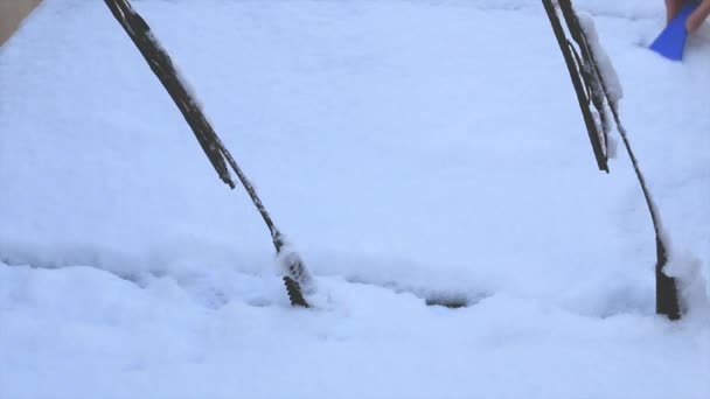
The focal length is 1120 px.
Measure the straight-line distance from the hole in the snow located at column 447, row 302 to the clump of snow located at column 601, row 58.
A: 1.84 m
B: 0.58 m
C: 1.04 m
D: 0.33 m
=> B
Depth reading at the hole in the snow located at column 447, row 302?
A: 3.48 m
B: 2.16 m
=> B
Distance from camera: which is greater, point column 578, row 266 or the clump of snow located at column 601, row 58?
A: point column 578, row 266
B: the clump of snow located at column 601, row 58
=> A
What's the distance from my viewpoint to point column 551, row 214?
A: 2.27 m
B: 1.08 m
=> A
